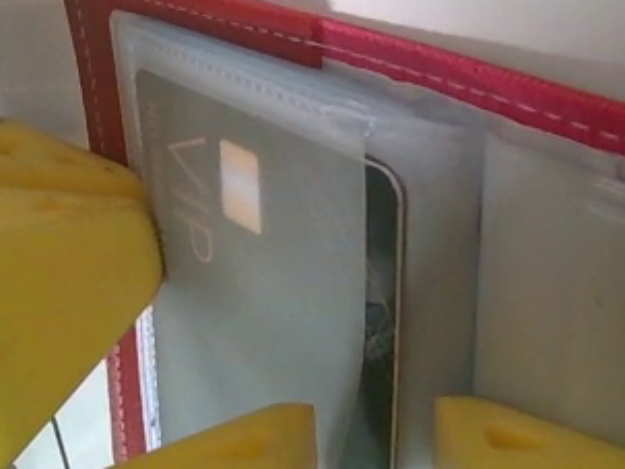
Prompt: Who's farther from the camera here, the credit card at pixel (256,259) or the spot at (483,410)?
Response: the credit card at pixel (256,259)

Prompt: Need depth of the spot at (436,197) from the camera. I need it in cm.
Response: about 8.1 centimeters

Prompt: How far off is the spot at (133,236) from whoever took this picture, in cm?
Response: about 12.3 centimeters

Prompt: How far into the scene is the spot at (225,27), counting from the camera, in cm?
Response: about 10.5 centimeters

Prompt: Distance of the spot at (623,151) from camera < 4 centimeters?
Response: no

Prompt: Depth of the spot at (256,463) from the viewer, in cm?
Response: about 7.8 centimeters

